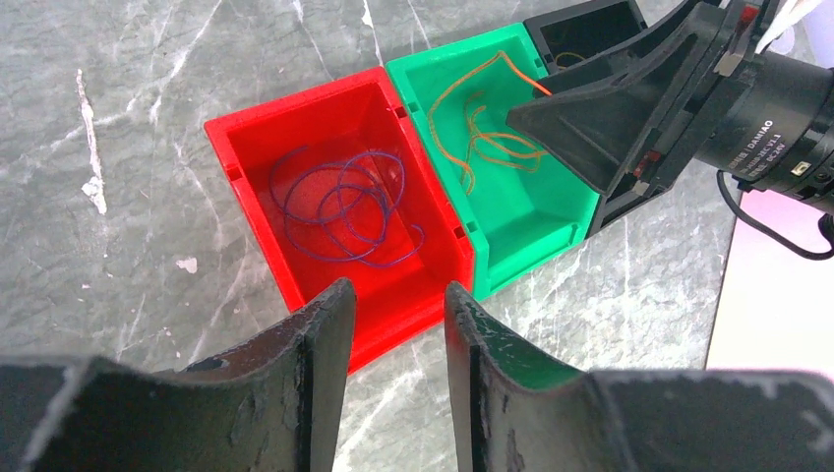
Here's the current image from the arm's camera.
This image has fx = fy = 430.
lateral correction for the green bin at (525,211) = right
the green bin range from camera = 39 cm
